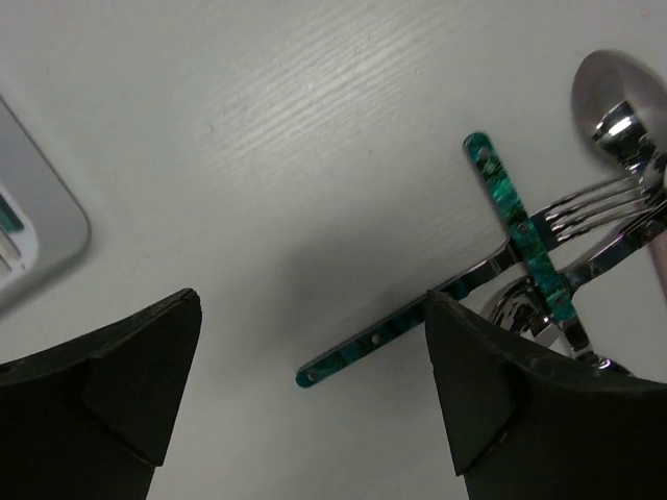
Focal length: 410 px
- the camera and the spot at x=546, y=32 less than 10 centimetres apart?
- No.
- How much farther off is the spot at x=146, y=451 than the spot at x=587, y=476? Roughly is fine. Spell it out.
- Five centimetres.
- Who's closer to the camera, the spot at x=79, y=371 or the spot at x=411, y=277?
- The spot at x=79, y=371.
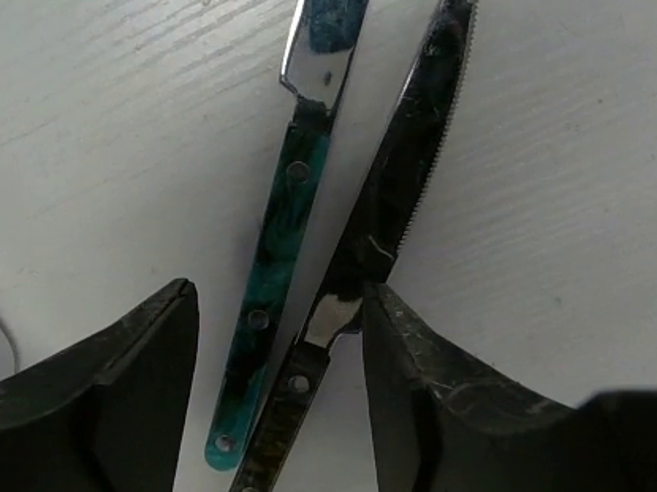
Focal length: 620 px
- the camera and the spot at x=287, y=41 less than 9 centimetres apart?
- No.
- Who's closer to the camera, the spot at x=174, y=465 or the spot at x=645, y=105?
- The spot at x=174, y=465.
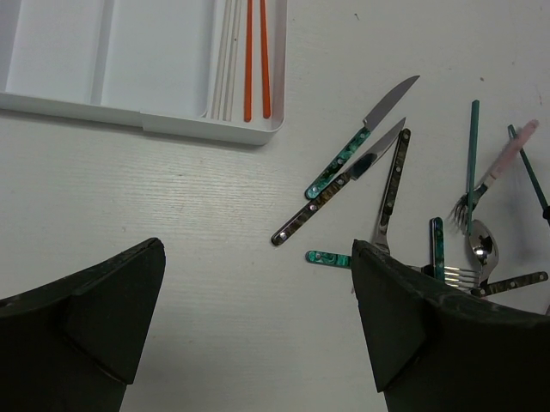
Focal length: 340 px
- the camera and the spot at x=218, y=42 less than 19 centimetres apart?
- No.
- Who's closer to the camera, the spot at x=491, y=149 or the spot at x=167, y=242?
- The spot at x=167, y=242.
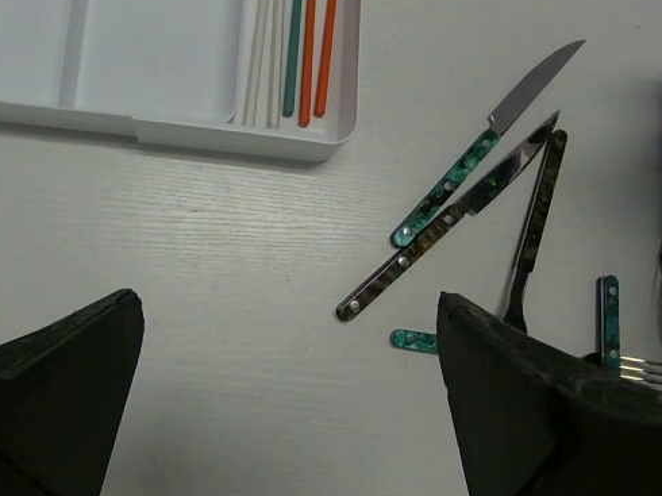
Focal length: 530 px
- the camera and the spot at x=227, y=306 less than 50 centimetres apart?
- Yes.
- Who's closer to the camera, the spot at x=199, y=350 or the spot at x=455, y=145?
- The spot at x=199, y=350.
